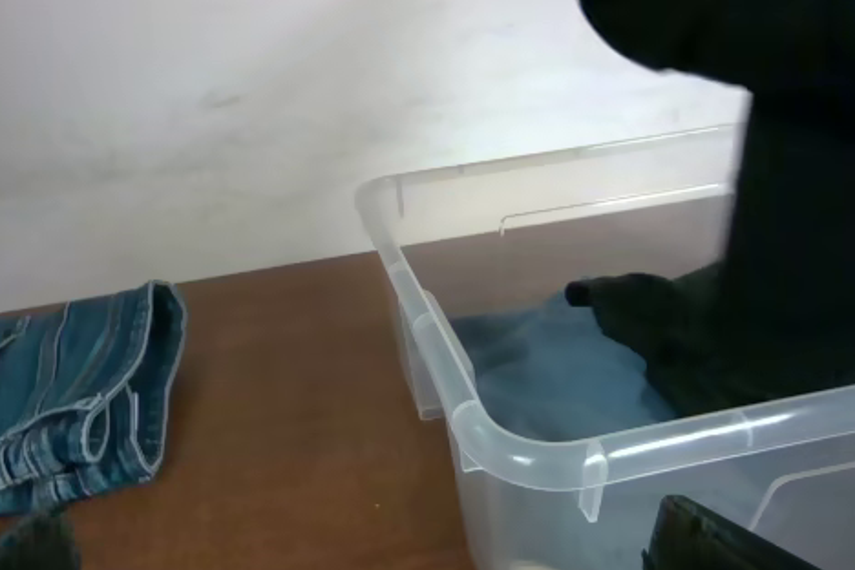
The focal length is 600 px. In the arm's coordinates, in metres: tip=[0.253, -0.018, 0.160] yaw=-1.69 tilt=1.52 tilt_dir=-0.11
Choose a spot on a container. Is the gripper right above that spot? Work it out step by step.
Container: at (819, 466)
Where the gripper would land: below the picture
Offset right in the picture ≈ 0.128 m
Offset up in the picture ≈ 0.064 m
Picture right, in the arm's axes = (cos(yaw), sin(yaw)) = (cos(-1.69), sin(-1.69)) = (-0.119, -0.993)
Picture up, in the arm's axes = (-sin(yaw), cos(yaw)) = (0.993, -0.119)
Move = offset right * picture right + offset up * picture up = 0.128 * (-0.119, -0.993) + 0.064 * (0.993, -0.119) = (0.048, -0.135) m
Goal = tip + move = (0.253, -0.018) + (0.048, -0.135) = (0.301, -0.153) m
Length of the move = sqrt(0.048^2 + (-0.135)^2) = 0.143 m
Lined up (within 0.02 m)? 0.143 >= 0.02, so no
